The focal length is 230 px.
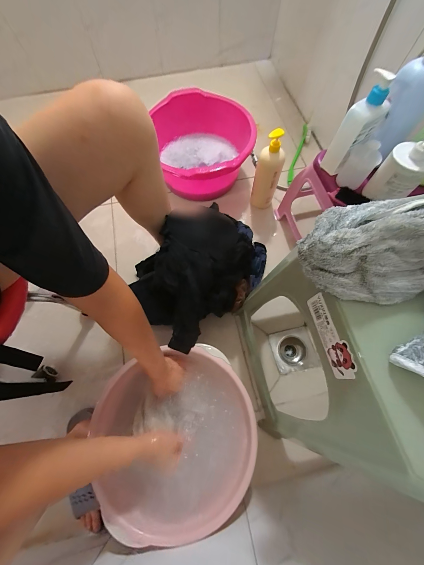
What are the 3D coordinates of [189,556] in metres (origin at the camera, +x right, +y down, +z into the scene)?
(-0.040, 0.482, 0.397)

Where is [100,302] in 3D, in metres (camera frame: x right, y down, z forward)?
(-0.175, 0.031, 0.353)

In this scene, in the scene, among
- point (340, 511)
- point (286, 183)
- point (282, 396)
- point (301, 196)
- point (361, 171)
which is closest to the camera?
point (340, 511)

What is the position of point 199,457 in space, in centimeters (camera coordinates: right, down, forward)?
(-2.8, 37.5, 48.3)

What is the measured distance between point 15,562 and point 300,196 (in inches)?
47.79

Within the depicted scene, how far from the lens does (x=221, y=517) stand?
16.96 inches

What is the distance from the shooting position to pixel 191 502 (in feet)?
1.460

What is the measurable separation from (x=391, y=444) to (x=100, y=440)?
429mm

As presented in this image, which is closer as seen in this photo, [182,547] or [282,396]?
[182,547]

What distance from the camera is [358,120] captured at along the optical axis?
1.440ft

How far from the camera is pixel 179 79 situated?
3.432ft

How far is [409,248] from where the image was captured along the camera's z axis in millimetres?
203

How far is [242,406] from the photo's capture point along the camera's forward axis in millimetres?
521

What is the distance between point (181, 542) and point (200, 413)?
210 millimetres

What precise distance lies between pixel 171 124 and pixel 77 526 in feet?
4.221

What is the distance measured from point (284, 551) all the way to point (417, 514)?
214mm

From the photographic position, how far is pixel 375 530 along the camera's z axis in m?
0.343

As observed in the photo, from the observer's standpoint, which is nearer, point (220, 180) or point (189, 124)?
point (220, 180)

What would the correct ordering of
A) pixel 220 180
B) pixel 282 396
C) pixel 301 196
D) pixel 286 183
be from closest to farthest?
pixel 282 396 < pixel 220 180 < pixel 301 196 < pixel 286 183

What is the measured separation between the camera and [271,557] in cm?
34.6

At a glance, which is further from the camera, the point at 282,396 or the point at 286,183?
the point at 286,183

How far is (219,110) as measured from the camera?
0.833m

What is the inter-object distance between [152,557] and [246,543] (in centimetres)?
17.5
